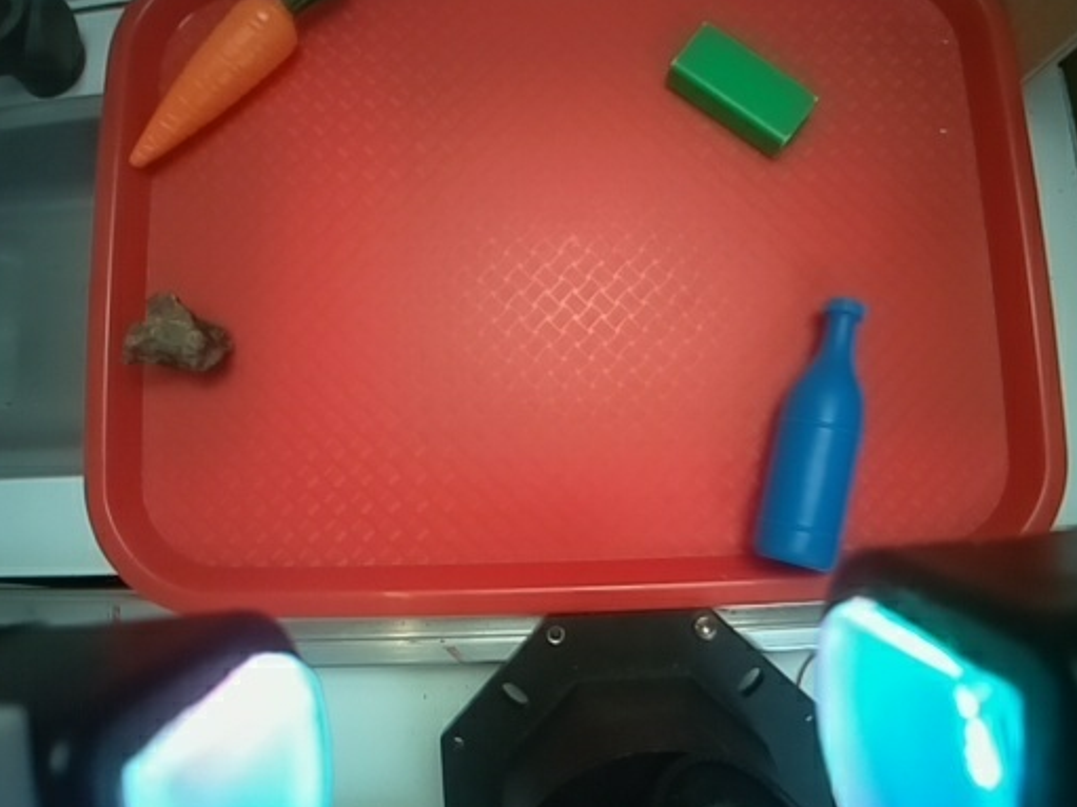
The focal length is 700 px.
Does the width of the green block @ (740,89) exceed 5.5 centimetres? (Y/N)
N
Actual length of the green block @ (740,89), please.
6.5 centimetres
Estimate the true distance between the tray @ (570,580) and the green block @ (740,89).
23.2 centimetres
